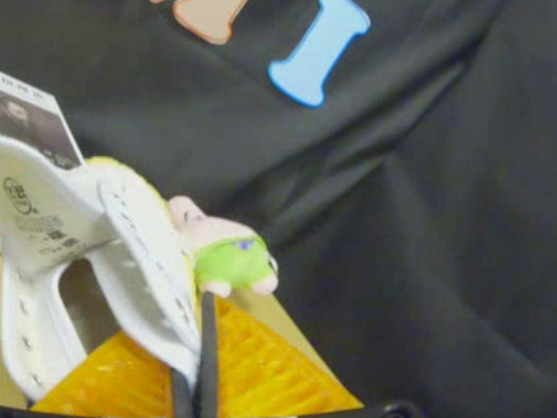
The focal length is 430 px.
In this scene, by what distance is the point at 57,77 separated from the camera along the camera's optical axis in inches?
28.09

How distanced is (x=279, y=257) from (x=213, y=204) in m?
0.35

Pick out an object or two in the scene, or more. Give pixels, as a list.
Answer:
- white shoe (86, 237)

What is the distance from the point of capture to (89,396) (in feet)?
0.29

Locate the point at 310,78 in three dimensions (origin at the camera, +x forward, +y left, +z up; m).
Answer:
(1.011, -0.084, 0.358)

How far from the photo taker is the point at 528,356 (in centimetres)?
88.8

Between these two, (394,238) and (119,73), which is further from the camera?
(394,238)

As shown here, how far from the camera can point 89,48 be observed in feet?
2.33

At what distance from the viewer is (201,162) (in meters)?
0.97

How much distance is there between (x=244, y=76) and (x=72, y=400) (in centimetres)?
92.3

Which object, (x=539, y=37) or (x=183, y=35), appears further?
(x=539, y=37)

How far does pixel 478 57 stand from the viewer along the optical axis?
1.21 m

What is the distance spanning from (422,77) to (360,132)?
0.916ft

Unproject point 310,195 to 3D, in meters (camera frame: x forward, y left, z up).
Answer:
(1.201, -0.088, 0.042)

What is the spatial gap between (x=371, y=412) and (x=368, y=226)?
1.15 m

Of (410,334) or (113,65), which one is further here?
(410,334)

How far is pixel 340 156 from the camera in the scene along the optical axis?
3.842 ft

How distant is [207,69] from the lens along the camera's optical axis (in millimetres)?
867
